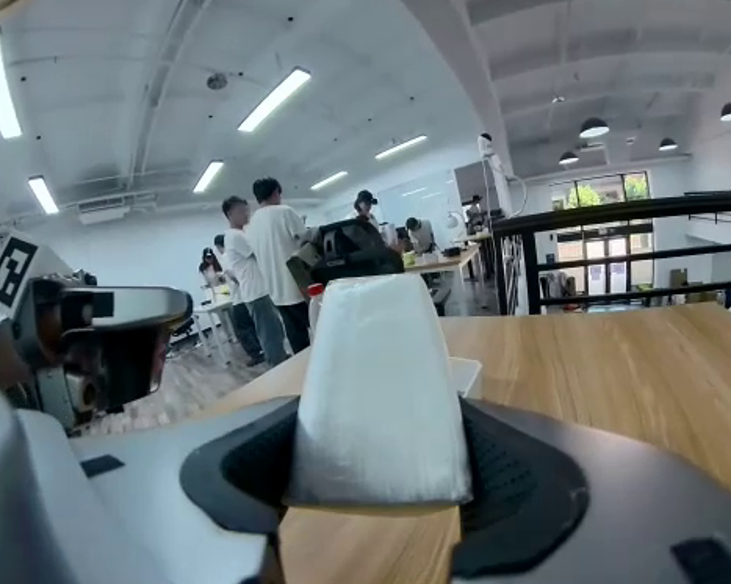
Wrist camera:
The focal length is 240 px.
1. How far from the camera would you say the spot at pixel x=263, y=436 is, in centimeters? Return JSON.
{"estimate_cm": 6.4}
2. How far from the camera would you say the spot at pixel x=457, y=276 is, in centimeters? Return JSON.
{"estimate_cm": 176.1}
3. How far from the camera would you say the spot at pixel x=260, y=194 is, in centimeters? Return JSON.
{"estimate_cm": 149.8}
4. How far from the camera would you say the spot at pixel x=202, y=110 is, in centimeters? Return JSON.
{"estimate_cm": 268.4}
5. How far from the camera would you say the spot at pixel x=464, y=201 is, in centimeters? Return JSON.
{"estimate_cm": 463.9}
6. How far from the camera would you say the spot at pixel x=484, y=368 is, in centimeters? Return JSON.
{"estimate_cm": 43.0}
